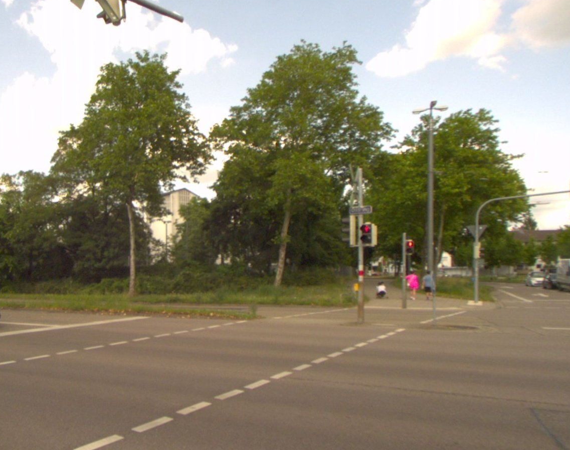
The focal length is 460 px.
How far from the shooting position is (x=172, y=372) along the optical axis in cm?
709

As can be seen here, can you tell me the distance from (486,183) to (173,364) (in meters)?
33.2

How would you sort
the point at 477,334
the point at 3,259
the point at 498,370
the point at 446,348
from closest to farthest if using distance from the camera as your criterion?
1. the point at 498,370
2. the point at 446,348
3. the point at 477,334
4. the point at 3,259

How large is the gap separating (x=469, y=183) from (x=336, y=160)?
49.6 feet

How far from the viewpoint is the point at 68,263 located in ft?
109

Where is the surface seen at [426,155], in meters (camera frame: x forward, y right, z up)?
(38.58, 9.38, 4.81)

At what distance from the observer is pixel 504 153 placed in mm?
38855

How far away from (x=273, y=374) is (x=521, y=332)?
8399 mm

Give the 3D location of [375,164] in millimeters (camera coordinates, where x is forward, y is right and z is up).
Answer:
(28777, 4465, 3266)

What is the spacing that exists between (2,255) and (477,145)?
35.4 meters

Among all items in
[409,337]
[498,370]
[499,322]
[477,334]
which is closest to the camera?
[498,370]

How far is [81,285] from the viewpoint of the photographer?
30.2 meters

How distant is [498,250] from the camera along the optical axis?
76.3 meters

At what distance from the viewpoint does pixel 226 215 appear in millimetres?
35562

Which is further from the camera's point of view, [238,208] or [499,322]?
[238,208]

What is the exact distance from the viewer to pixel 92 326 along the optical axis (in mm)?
12398

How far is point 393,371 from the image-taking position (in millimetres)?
8039

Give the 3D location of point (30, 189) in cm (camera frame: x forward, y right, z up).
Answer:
(2780, -1693, 269)

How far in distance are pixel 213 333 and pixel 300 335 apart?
214cm

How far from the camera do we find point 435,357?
9515 mm

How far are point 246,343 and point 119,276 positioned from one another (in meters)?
26.7

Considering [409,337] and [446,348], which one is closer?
[446,348]

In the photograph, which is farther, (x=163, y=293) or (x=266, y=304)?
(x=163, y=293)
